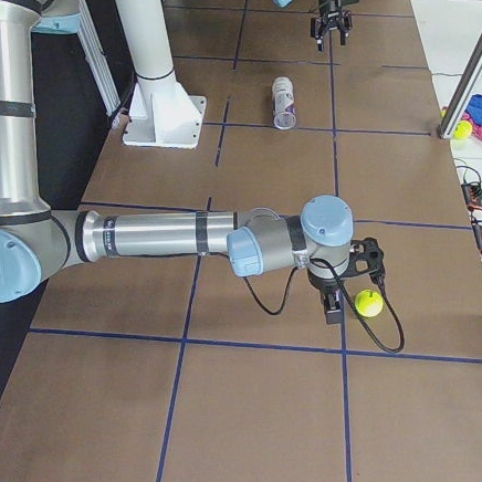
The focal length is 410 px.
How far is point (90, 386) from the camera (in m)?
0.958
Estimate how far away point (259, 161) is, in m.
1.373
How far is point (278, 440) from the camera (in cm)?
89.3
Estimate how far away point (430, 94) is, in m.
1.591
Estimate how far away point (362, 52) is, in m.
1.748
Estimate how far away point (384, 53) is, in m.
1.740
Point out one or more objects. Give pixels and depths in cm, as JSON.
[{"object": "blue cloth", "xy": [480, 109], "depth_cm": 165.8}, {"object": "yellow tennis ball by post", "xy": [463, 128], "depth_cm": 154.5}]
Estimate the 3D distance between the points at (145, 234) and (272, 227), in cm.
24.7
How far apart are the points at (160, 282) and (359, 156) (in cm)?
77.7
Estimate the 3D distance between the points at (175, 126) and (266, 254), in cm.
96.8
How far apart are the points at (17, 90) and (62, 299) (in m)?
0.678
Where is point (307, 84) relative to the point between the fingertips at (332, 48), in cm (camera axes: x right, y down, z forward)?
-5.2, 3.1, 25.8
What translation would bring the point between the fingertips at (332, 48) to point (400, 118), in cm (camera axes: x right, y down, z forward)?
27.7, 19.7, 14.3
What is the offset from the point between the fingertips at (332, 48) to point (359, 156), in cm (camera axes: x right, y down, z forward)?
10.0, 35.4, 3.5
